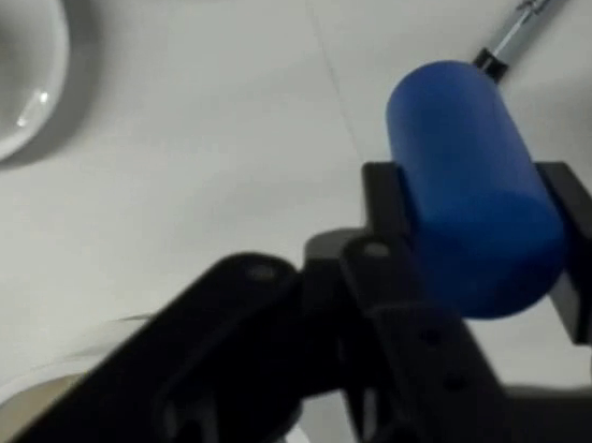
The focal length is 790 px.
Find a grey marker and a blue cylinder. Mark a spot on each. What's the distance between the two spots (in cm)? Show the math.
Grey marker: at (506, 47), depth ≈ 28.3 cm
Blue cylinder: at (481, 208), depth ≈ 14.0 cm
Gap in the image plane ≈ 5.5 cm
Depth gap = 28.3 − 14.0 = 14.3 cm
Distance = √(gap in the image plane² + depth gap²) = √(5.5² + 14.3²) = 15.3 cm
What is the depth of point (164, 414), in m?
0.091
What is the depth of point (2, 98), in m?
0.277
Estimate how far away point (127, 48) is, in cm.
28.8
